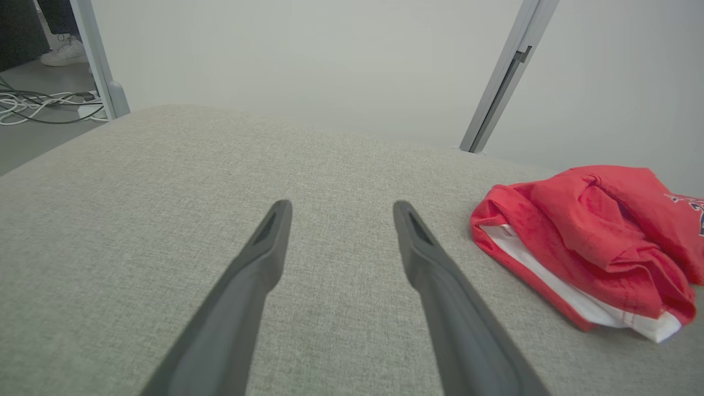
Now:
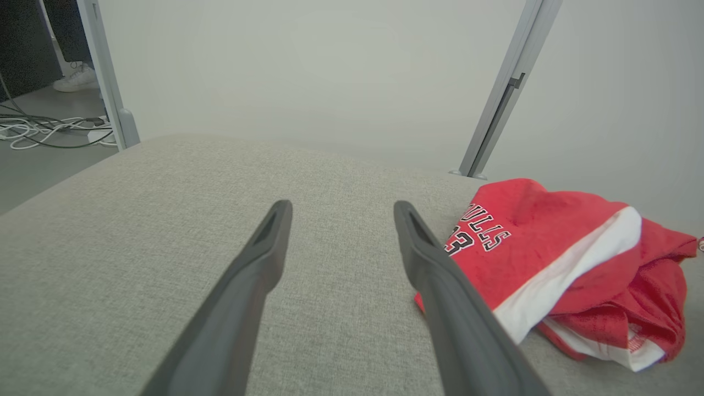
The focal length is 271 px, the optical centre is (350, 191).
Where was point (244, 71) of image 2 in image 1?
[238, 41]
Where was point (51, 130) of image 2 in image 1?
[40, 105]
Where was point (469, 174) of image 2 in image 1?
[472, 148]
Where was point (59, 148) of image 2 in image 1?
[48, 123]
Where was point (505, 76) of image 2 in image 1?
[510, 51]
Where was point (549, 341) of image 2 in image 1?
[557, 311]
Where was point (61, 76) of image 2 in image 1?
[49, 49]
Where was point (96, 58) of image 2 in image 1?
[82, 27]
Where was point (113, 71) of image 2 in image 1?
[100, 40]
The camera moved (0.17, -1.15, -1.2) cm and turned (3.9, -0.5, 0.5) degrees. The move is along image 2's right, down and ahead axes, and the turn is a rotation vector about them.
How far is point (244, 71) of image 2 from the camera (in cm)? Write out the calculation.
Match in image 1: (238, 41)
Lens distortion: small
Without the rotation = (238, 41) rotated by (-3.9, 0.5, -0.5) degrees = (243, 66)
Disparity in y = 66 − 71 = -5 px, too small to triangulate
Estimated depth ≈ 66.3 cm
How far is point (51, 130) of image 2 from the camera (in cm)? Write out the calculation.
Match in image 1: (40, 105)
Lens distortion: too large to triangulate
Estimated depth ≈ 110.4 cm
